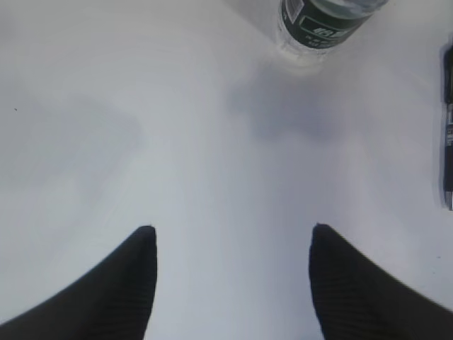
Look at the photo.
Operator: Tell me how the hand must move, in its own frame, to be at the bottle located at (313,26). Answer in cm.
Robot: right by 5.2 cm, up by 7.1 cm, forward by 13.3 cm
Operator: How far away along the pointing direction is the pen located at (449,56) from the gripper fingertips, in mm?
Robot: 192 mm
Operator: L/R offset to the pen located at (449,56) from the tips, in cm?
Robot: right by 17.5 cm
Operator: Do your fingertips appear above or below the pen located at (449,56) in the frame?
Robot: below
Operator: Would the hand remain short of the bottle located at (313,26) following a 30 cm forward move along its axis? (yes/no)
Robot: no
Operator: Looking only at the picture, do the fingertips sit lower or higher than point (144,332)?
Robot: higher
